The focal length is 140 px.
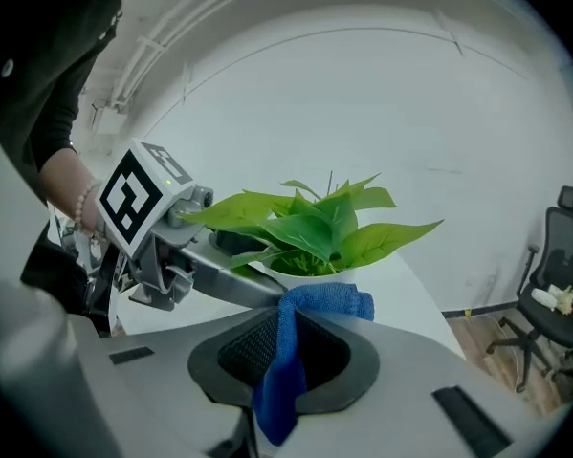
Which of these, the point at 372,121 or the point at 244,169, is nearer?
the point at 372,121

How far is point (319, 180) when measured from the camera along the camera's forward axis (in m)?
0.818

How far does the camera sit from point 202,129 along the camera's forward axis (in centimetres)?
103.9

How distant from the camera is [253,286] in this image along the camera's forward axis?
0.110 meters

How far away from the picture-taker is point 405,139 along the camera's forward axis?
0.573 metres

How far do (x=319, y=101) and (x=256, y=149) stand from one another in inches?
19.38

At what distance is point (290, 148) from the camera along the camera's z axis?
2.721ft

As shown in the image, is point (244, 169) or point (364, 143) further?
point (244, 169)

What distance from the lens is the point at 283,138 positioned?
32.52 inches

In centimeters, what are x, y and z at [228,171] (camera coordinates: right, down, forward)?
(-45.0, -44.4, 104.7)

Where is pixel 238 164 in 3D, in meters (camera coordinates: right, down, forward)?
(-0.351, -0.470, 0.997)

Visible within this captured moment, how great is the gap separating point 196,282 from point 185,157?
1608 millimetres

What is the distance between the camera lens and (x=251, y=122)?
872mm

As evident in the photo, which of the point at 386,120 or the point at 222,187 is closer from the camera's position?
the point at 386,120

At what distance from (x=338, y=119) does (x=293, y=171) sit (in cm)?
40.4

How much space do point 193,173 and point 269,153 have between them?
829 mm

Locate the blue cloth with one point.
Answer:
[322, 300]

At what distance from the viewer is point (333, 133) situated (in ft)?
2.343
